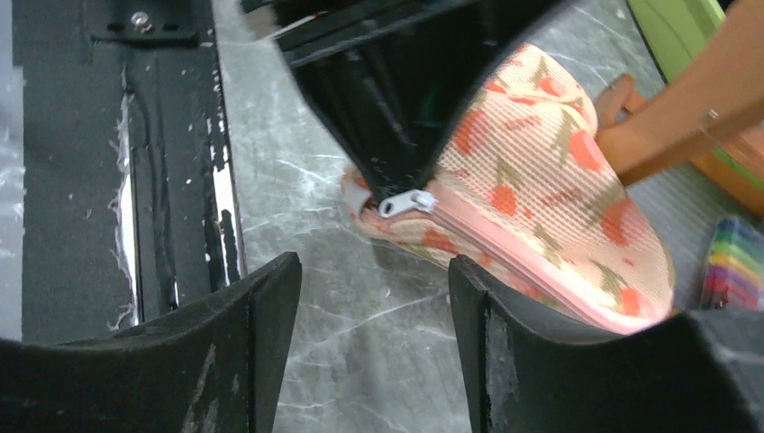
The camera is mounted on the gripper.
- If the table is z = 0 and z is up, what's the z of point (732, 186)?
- It's 2.6cm up.
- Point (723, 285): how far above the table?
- Its height is 3.4cm.
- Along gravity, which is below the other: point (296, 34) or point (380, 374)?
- Point (380, 374) is lower.
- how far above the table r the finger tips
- I'd estimate 12.1cm.
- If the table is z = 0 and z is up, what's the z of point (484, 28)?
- It's 18.8cm up.
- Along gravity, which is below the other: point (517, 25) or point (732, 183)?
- Point (732, 183) is lower.
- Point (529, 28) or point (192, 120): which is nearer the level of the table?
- It's point (192, 120).
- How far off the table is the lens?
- The camera is at 26.4cm.
